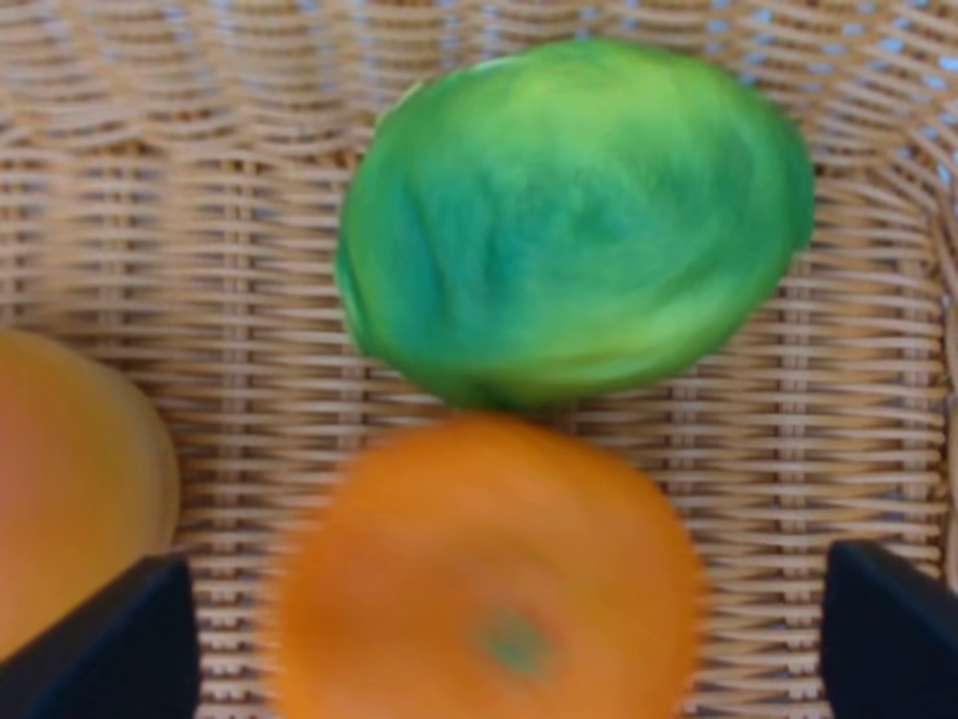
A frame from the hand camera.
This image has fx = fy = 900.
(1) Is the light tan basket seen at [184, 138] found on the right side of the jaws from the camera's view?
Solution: No.
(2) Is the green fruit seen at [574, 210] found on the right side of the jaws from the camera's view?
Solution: Yes.
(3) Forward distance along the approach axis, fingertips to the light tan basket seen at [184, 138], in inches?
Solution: Approximately 3.9 inches.
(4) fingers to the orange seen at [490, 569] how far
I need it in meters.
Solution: Approximately 0.021 meters.
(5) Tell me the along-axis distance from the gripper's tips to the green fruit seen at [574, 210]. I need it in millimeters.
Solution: Approximately 41 millimeters.
